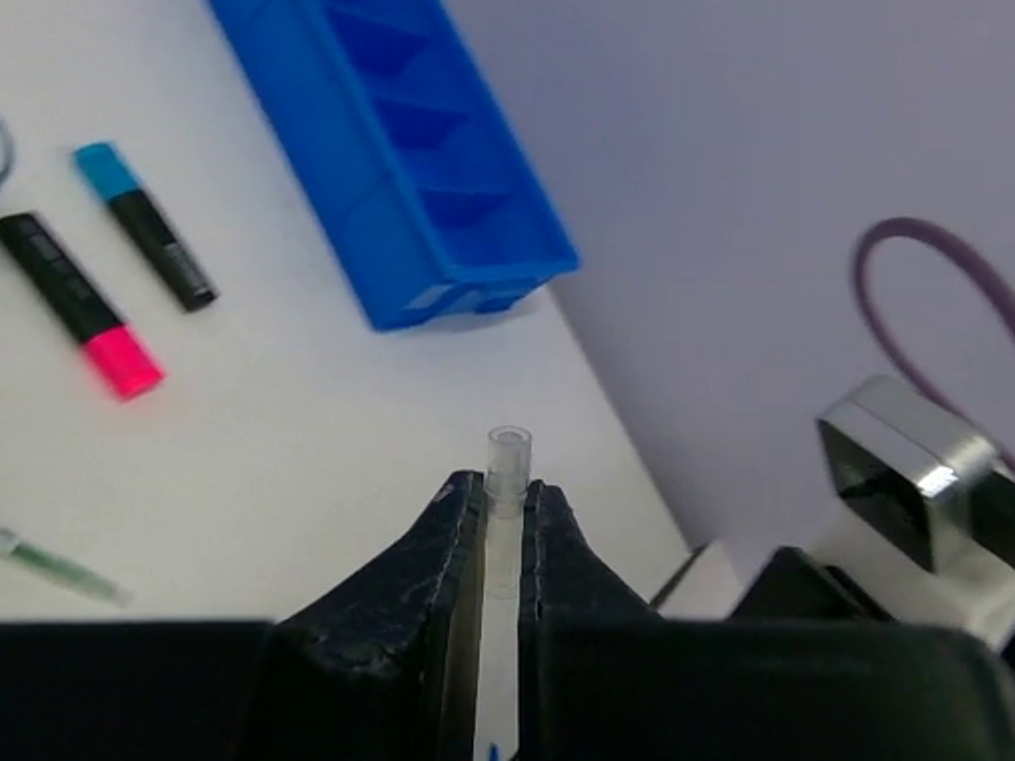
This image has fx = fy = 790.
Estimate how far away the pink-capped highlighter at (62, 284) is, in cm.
37.7
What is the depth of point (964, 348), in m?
0.66
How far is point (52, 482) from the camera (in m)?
0.35
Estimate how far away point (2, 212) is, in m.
0.39
